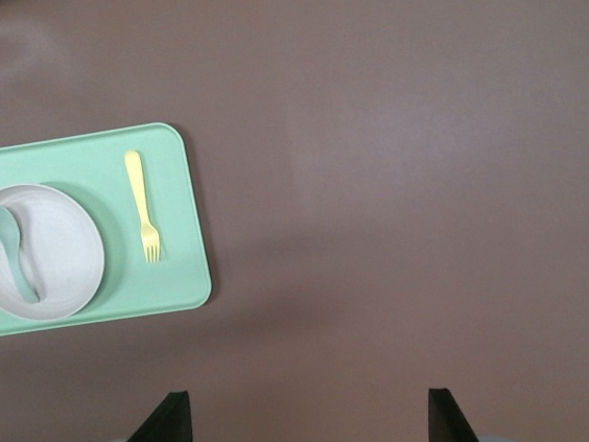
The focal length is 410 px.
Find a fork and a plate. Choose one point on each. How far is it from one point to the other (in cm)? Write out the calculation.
Fork: pixel (133, 162), depth ≈ 56.3 cm
Plate: pixel (61, 256), depth ≈ 58.6 cm
Offset in the image plane ≈ 17.7 cm
Depth offset = 58.6 − 56.3 = 2.3 cm
Straight-line distance = √(offset in the image plane² + depth offset²) = √(17.7² + 2.3²) = 17.8 cm
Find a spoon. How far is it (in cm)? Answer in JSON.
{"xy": [10, 233], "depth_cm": 56.7}
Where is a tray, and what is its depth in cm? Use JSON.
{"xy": [81, 165], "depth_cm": 56.8}
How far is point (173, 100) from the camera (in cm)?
55.1
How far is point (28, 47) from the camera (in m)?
0.55
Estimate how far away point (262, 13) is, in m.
0.53
